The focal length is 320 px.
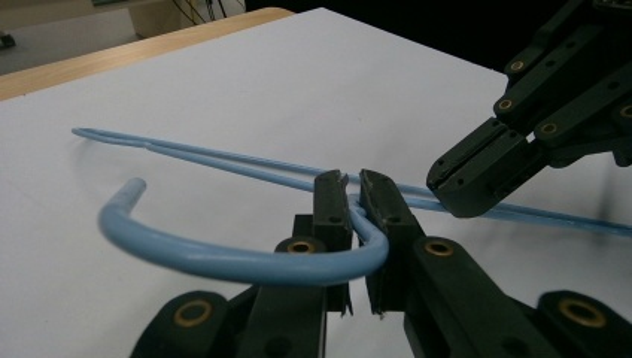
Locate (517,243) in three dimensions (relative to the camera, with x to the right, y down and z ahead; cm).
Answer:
(12.7, 4.1, 20.2)

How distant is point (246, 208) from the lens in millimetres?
206

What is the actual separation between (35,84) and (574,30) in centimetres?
43.0

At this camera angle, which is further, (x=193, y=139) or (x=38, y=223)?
(x=193, y=139)

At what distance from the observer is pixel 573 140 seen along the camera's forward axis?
0.379 feet

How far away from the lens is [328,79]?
1.101 ft

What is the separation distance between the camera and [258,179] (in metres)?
0.224

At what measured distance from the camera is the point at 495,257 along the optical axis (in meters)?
0.194

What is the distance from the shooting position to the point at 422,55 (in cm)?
40.1

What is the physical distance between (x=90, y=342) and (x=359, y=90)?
0.931 feet

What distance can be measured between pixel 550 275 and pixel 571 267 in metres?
0.017

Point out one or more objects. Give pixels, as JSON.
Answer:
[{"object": "thin blue wire hanger", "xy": [224, 258]}]

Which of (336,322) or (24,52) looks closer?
(336,322)

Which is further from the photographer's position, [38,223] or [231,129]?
[231,129]

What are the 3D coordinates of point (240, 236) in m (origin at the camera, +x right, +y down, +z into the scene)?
(-0.045, 0.034, 0.190)

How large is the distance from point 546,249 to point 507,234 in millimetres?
23

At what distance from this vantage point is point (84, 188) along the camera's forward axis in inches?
8.10

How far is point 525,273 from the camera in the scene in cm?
18.7
